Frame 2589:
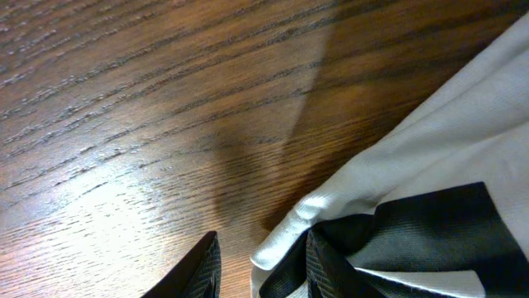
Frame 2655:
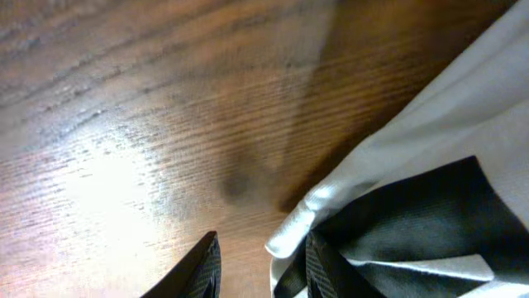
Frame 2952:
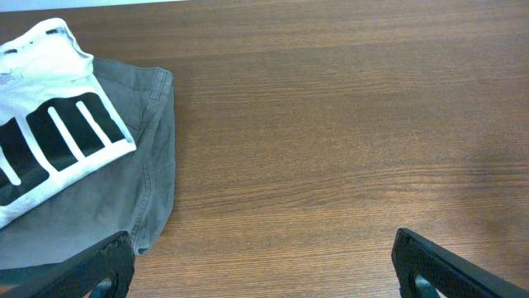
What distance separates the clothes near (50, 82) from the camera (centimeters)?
Approx. 30.7 centimetres.
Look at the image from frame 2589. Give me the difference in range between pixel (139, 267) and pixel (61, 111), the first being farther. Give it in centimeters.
Approx. 4.0 centimetres.
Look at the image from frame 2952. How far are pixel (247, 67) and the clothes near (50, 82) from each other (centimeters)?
Approx. 27.2 centimetres.
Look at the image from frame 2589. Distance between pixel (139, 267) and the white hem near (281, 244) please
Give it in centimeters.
Approx. 6.0 centimetres.
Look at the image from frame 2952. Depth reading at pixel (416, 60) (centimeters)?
Approx. 46.3 centimetres.
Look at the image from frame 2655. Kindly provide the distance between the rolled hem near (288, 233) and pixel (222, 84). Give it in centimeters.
Approx. 5.7 centimetres.
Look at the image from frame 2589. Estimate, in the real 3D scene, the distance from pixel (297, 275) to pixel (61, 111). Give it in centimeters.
Approx. 9.0 centimetres.
